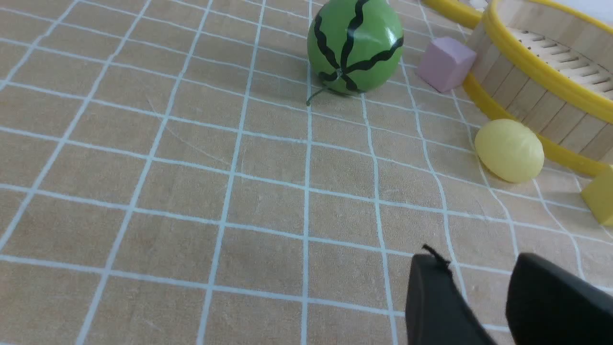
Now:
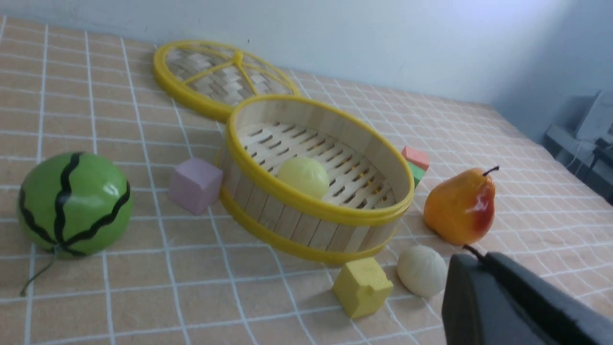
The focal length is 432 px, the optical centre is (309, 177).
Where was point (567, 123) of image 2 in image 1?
out of view
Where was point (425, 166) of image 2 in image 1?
out of view
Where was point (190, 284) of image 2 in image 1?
[436, 143]
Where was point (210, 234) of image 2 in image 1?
[454, 111]
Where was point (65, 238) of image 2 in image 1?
[347, 64]
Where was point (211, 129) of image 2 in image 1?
[453, 28]
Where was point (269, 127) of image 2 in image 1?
[518, 32]
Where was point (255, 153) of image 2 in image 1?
hidden
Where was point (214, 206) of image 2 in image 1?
[457, 90]
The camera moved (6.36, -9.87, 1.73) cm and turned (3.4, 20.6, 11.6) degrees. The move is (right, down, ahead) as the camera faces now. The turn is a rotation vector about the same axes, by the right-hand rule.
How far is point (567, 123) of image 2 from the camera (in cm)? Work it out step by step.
In image 1: out of view, so can't triangulate
Depth ≈ 136.1 cm
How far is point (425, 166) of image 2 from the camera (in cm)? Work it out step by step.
In image 1: out of view, so can't triangulate
Depth ≈ 61.4 cm
